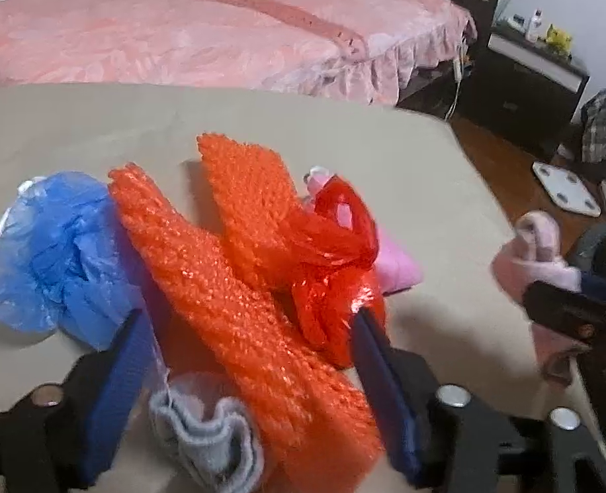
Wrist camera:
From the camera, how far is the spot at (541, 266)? 15.9 cm
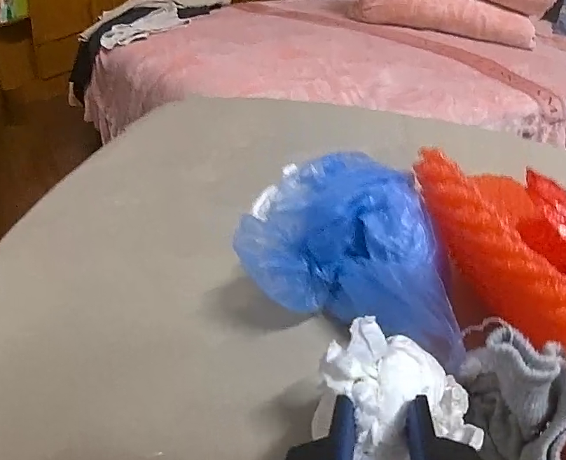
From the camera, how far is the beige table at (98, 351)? 19.9 cm
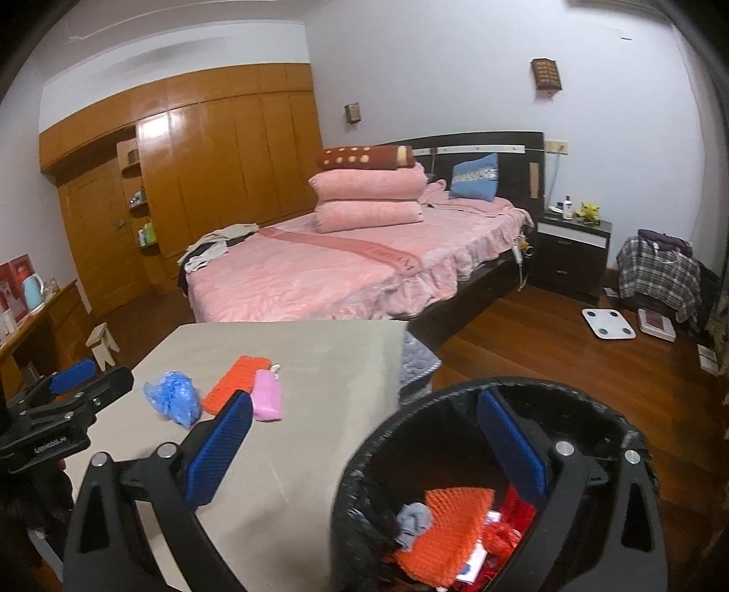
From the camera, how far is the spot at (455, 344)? 123.2 cm
